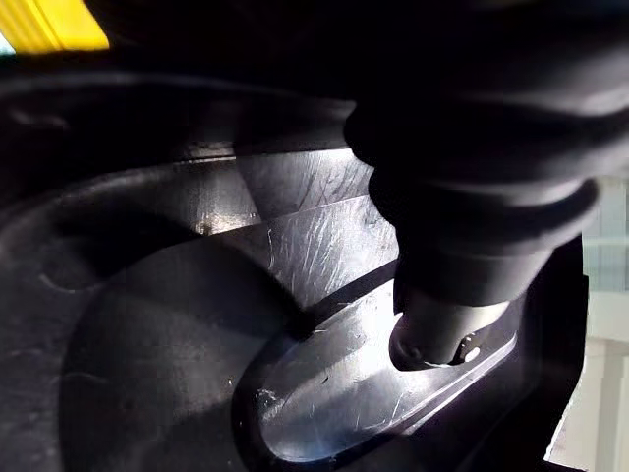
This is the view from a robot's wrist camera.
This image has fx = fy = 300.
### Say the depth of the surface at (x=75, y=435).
Approx. 110 millimetres

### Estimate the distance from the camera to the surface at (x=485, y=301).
Approx. 82 millimetres

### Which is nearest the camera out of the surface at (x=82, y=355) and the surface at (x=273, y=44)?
The surface at (x=273, y=44)

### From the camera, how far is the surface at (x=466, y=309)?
Approx. 87 millimetres

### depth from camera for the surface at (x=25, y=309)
Approx. 85 millimetres

